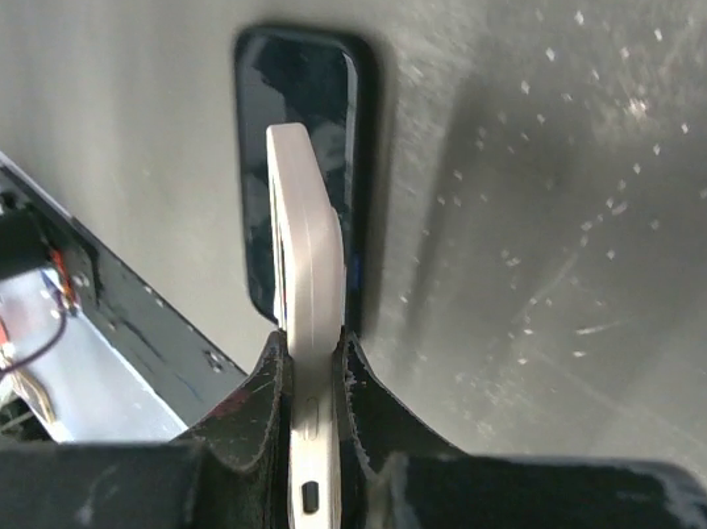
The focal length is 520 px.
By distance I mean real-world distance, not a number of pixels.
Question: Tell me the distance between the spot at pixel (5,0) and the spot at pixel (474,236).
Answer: around 412 millimeters

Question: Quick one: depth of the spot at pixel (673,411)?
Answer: around 171 millimeters

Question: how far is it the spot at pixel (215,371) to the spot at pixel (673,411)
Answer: around 292 millimeters

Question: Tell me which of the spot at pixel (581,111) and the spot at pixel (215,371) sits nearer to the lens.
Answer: the spot at pixel (581,111)

